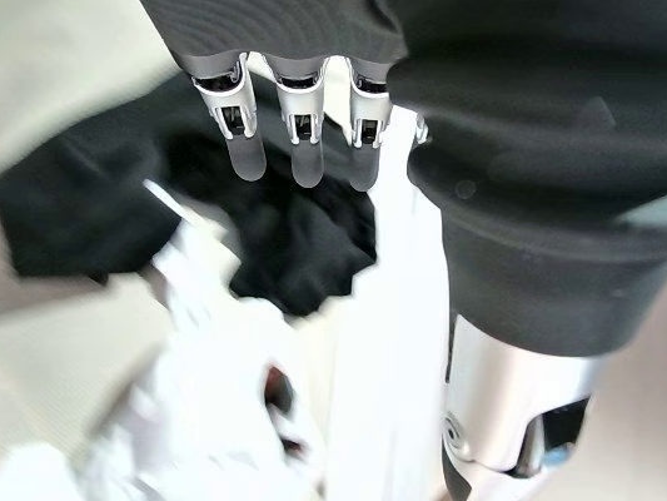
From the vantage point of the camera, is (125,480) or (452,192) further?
(125,480)

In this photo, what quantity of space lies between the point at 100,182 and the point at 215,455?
0.219 m

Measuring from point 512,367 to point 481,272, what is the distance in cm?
1.9

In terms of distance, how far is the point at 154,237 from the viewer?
12.23 inches

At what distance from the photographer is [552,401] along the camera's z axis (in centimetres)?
7.0

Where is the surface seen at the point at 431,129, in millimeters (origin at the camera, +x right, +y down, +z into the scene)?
(16, -19, 63)

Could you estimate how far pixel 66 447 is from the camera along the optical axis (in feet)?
0.898

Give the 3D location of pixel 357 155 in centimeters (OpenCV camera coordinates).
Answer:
(1.1, -4.0, 16.9)

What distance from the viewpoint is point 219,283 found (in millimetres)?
363

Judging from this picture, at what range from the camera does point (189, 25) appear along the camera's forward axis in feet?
0.267

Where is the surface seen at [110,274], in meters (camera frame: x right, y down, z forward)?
(-0.166, 0.018, 0.295)

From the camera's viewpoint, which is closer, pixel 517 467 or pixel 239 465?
pixel 517 467

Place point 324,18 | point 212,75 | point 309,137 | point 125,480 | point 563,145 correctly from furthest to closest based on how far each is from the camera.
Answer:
point 125,480 > point 309,137 > point 212,75 > point 324,18 > point 563,145

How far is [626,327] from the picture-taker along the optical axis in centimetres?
6.2

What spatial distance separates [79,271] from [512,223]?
308 millimetres

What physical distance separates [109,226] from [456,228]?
290 mm

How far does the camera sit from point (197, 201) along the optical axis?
1.171 ft

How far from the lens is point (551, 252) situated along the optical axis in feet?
0.185

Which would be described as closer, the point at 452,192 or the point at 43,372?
the point at 452,192

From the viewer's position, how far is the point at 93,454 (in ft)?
0.907

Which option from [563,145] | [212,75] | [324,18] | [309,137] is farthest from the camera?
[309,137]

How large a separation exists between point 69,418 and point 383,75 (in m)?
0.308

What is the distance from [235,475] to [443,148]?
31.2 centimetres
